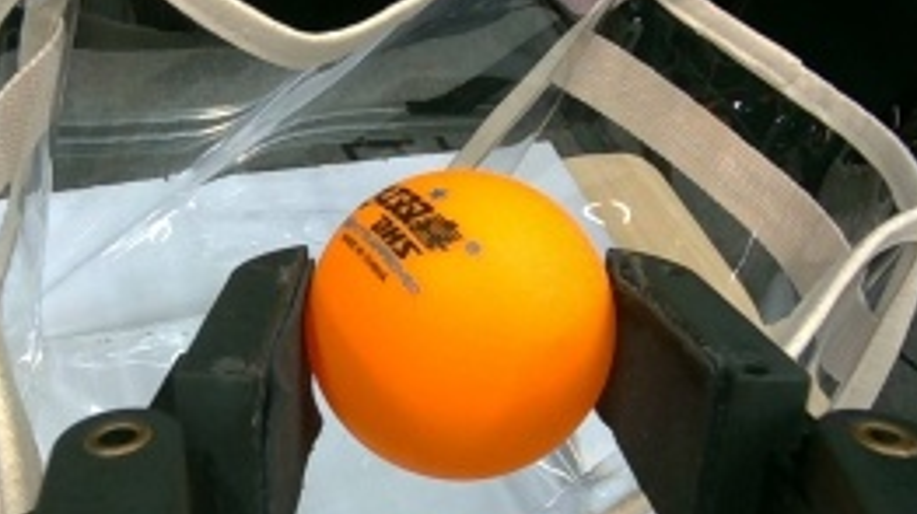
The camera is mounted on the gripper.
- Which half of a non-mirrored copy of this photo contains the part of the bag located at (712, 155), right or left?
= right
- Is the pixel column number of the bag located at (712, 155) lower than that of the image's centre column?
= no
